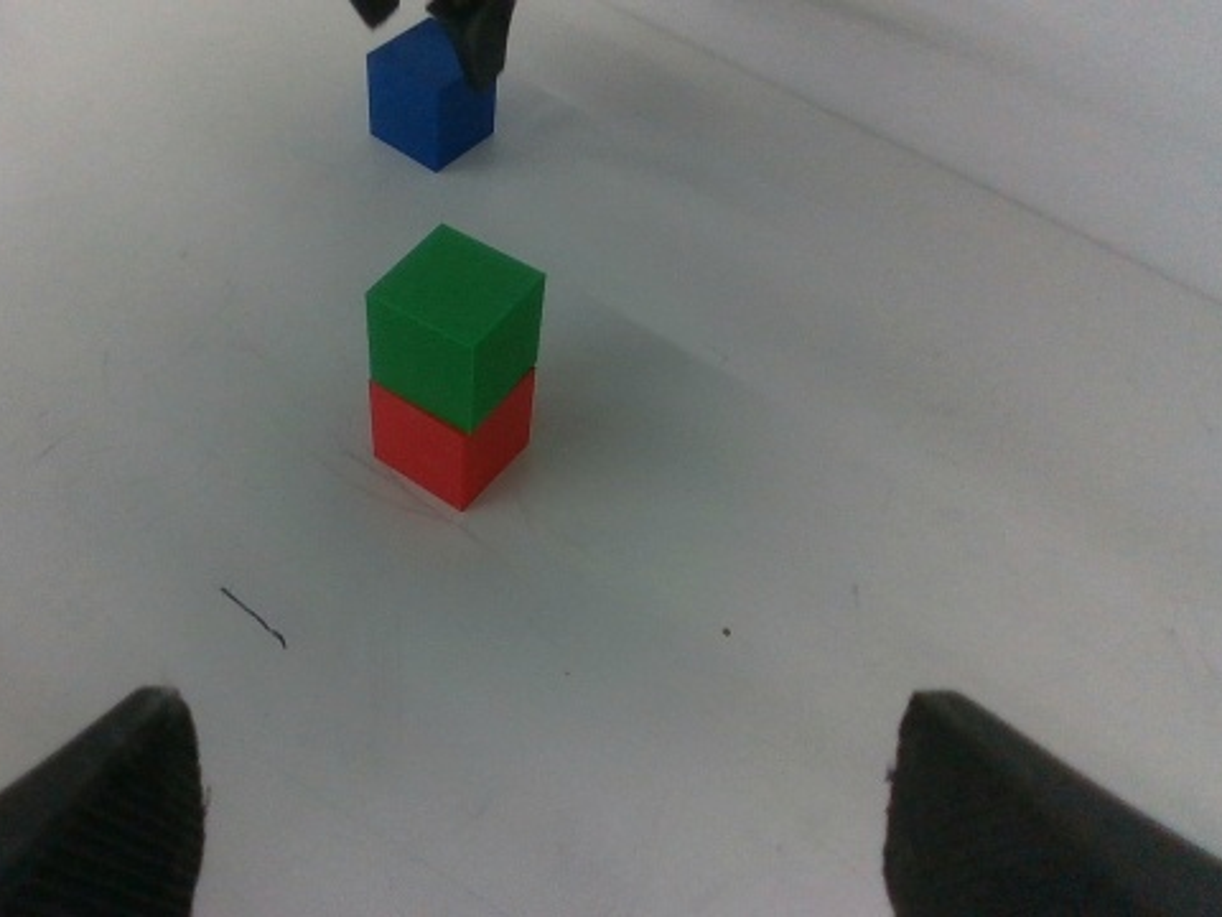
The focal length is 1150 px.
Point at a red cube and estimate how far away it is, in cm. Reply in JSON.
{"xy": [449, 444], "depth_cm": 47.0}
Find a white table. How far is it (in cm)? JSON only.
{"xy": [897, 436], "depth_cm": 55.0}
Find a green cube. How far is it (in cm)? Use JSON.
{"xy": [454, 322], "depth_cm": 42.0}
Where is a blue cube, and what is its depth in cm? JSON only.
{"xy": [426, 95], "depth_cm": 62.2}
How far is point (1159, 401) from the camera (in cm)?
57.7
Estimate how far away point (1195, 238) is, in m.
0.611
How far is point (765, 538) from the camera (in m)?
0.506
